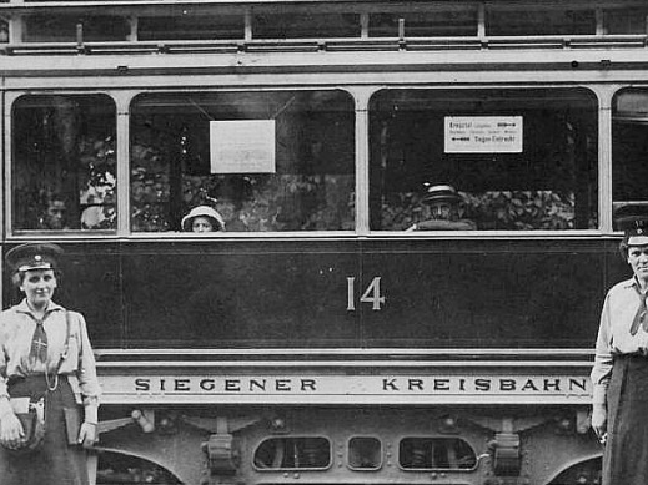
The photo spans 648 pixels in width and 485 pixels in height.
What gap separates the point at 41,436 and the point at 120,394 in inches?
60.0

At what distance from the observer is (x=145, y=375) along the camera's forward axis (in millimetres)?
6920

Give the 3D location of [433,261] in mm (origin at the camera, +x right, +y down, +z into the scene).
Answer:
(603, 103, 6882)

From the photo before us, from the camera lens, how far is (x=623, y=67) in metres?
6.86

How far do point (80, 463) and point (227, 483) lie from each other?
5.52ft

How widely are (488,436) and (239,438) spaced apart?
4.60 feet

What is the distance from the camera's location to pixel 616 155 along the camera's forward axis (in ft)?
22.4

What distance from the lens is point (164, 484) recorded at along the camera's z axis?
7122 millimetres

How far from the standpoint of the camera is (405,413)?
697 cm

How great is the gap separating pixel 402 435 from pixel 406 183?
4.61 feet

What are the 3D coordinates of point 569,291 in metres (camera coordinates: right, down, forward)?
(1.33, 0.26, 6.78)

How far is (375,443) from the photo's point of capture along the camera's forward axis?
7.07 metres

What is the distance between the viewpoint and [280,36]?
7.16 metres

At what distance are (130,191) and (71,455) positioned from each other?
2.02 meters

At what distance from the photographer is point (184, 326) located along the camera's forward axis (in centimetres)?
692

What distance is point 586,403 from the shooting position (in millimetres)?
6786

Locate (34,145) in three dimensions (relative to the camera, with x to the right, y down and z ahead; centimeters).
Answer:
(-163, -55, 708)

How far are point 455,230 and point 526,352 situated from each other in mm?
774
